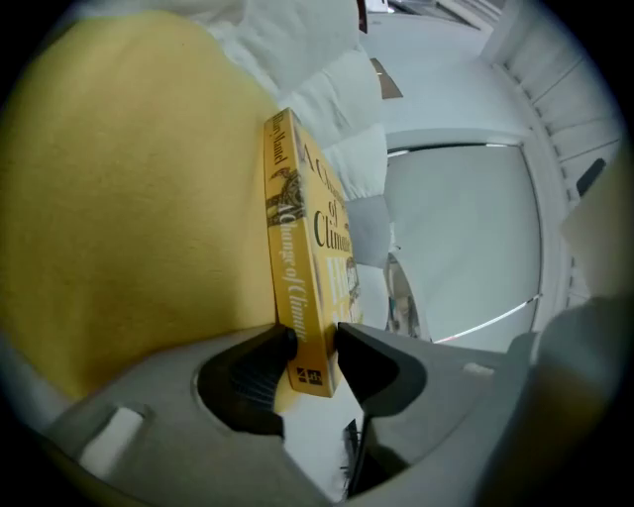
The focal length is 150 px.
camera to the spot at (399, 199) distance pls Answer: around 1.068 metres
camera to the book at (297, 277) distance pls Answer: around 0.094 metres
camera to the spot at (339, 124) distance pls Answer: around 0.283 metres
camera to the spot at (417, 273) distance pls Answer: around 1.045 metres
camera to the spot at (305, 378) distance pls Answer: around 0.088 metres
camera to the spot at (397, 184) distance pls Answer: around 1.067 metres
